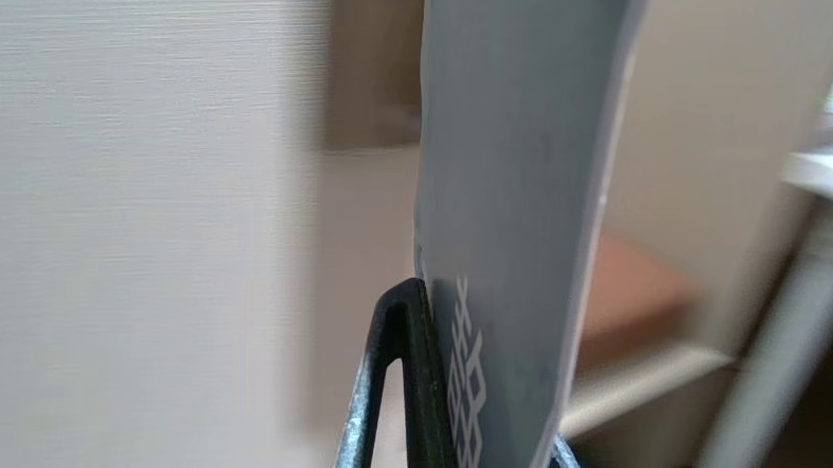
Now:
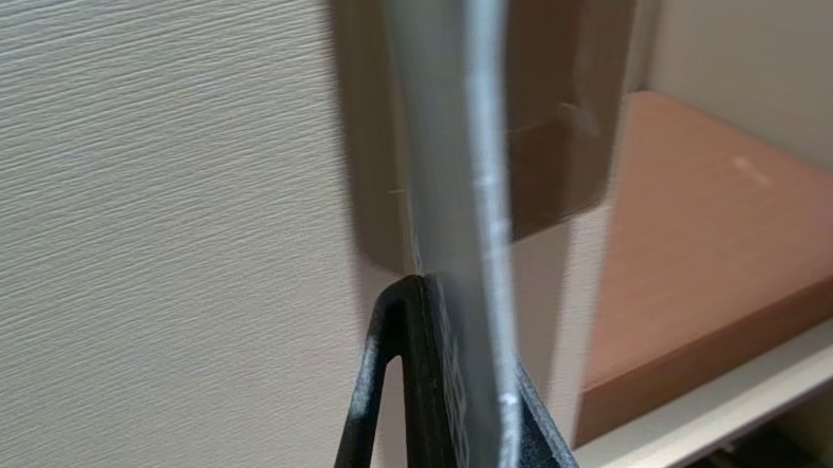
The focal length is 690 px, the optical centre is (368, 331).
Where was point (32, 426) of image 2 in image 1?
[75, 203]
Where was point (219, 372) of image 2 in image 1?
[208, 201]
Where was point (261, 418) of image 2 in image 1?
[227, 253]
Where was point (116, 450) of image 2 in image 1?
[125, 246]
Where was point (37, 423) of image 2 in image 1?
[79, 201]
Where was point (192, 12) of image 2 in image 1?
out of view
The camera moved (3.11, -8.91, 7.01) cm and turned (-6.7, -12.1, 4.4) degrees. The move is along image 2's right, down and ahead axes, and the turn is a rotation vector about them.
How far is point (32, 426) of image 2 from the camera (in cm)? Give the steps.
Same point in image 1: (75, 203)
Lens distortion: small
Without the rotation = (75, 203) rotated by (6.7, 12.1, -4.4) degrees = (218, 145)
Shift in y = 145 - 426 = -281 px
Pixels from centre = 145 - 331 = -186 px
Depth = (focal length * move down - pixels from centre * move ahead) / shift = (690 * (-8.91) - (-186) * 7.01) / (-281) = (-6147.9 - (-1303.86)) / (-281) = -4844.04 / (-281) = 17.2 cm
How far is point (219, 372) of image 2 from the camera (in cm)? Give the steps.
Same point in image 1: (208, 201)
Lens distortion: small
Without the rotation = (208, 201) rotated by (6.7, 12.1, -4.4) degrees = (342, 127)
Shift in y = 127 - 372 = -245 px
Pixels from centre = 127 - 331 = -204 px
Depth = (focal length * move down - pixels from centre * move ahead) / shift = (690 * (-8.91) - (-204) * 7.01) / (-245) = (-6147.9 - (-1430.04)) / (-245) = -4717.86 / (-245) = 19.3 cm
